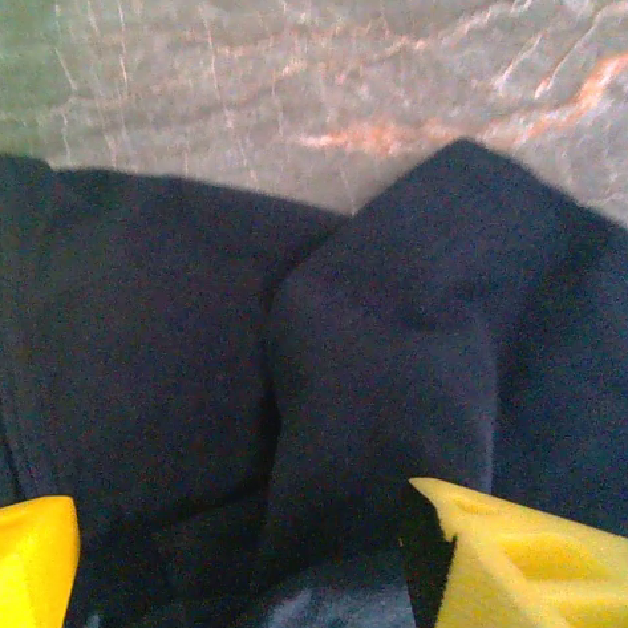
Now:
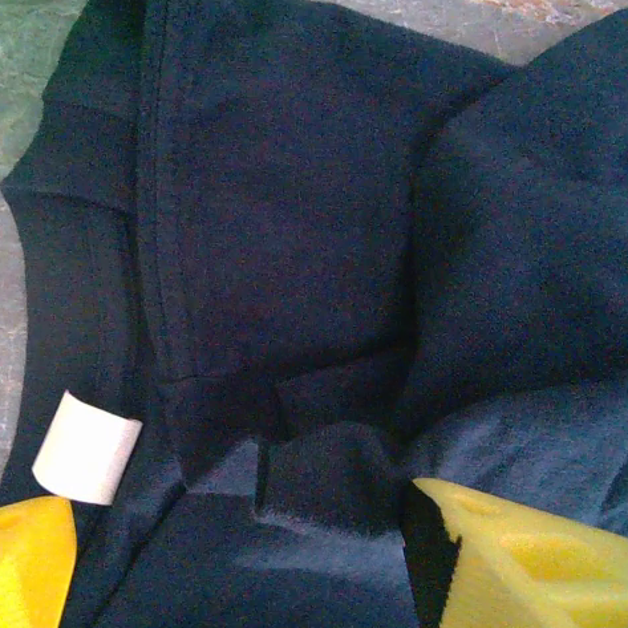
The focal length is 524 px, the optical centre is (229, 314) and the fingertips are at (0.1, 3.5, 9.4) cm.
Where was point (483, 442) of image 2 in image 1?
[300, 615]
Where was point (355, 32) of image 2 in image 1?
[193, 199]
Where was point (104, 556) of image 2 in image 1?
out of view
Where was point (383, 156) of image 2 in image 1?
[230, 312]
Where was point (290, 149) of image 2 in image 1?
[138, 320]
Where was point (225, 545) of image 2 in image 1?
out of view
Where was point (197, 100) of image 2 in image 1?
[41, 293]
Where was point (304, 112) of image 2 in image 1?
[148, 284]
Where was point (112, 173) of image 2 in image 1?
out of view
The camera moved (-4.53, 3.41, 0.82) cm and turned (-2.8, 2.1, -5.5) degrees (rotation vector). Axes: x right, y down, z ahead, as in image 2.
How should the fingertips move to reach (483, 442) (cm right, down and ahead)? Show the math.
Match in image 1: (300, 615)
Lens distortion: small
With the camera's turn undone = (300, 615) rotated by (2.8, -2.1, 5.5) degrees = (252, 585)
Parallax in x = 252 - 483 = -231 px
Pixels from centre = 252 - 229 = 23 px
Depth = (focal length · move right - pixels from centre · move ahead) / parallax = (524 · (-4.53) - 23 · 0.82) / (-231) = (-2373.72 - 18.86) / (-231) = -2392.58 / (-231) = 10.4 cm
Right of the camera = (x - centre x) · depth / focal length = (483 - 229) · 10.4 / 524 = 5.0 cm
Down from the camera = (y - centre y) · depth / focal length = (442 - 314) · 10.4 / 524 = 2.5 cm
Offset = (right, down, depth) - fingertips = (5.0, 2.5, 10.4) - (0.1, 3.5, 9.4) = (4.9, -1.0, 1.0) cm
Between the fingers? maybe
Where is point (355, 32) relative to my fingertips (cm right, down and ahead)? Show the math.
Match in image 1: (193, 199)
Lens distortion: small
With the camera's turn undone = (193, 199) rotated by (2.8, -2.1, 5.5) degrees = (186, 168)
Parallax in x = 186 - 355 = -169 px
Pixels from centre = 186 - 229 = -43 px
Depth = (focal length · move right - pixels from centre · move ahead) / parallax = (524 · (-4.53) - (-43) · 0.82) / (-169) = (-2373.72 - (-35.26)) / (-169) = -2338.46 / (-169) = 13.8 cm
Right of the camera = (x - centre x) · depth / focal length = (355 - 229) · 13.8 / 524 = 3.3 cm
Down from the camera = (y - centre y) · depth / focal length = (32 - 314) · 13.8 / 524 = -7.4 cm
Offset = (right, down, depth) - fingertips = (3.3, -7.4, 13.8) - (0.1, 3.5, 9.4) = (3.2, -10.9, 4.4) cm
Between the fingers? no
